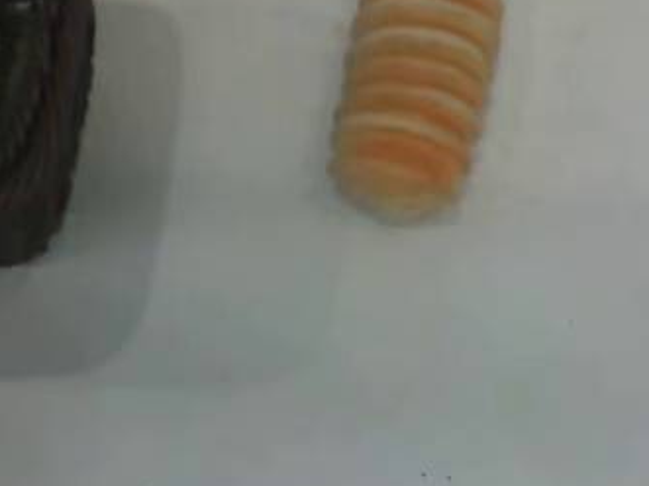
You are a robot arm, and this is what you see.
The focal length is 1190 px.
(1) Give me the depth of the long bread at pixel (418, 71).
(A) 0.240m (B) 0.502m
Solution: (B) 0.502m
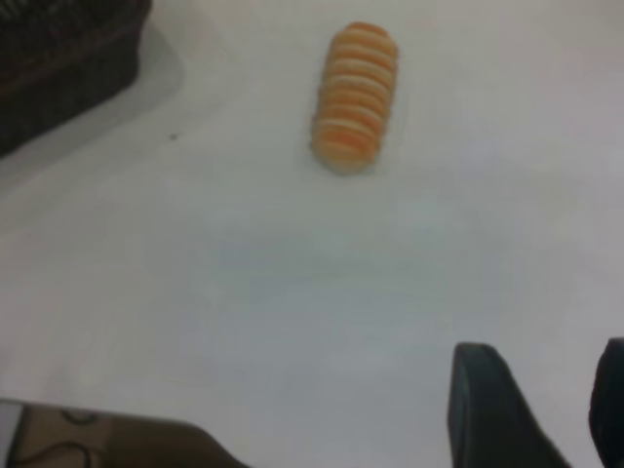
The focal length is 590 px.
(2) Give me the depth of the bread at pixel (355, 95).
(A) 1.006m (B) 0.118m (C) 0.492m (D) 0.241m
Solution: (C) 0.492m
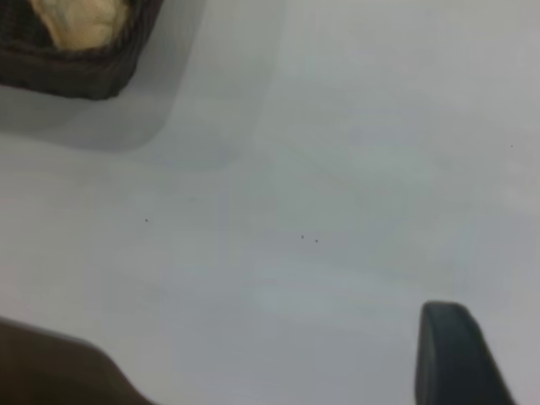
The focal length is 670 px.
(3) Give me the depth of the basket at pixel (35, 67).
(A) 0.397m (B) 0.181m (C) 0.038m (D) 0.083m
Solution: (A) 0.397m
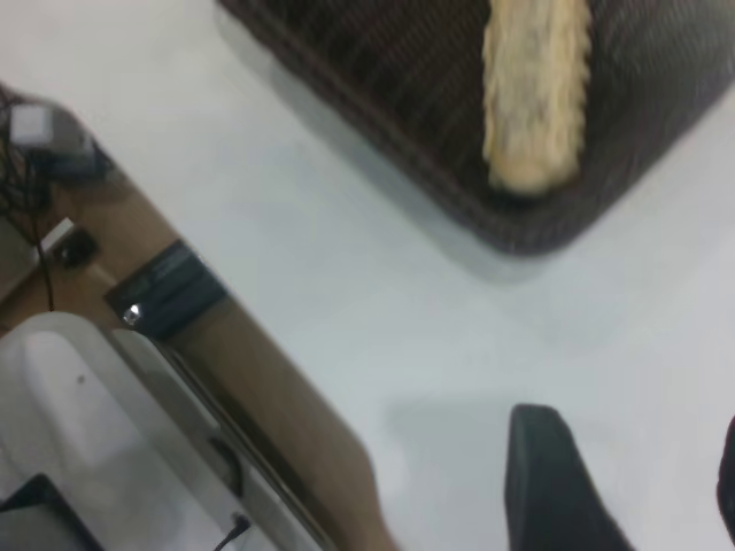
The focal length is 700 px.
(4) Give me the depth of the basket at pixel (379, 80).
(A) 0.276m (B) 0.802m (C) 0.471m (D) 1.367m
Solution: (C) 0.471m
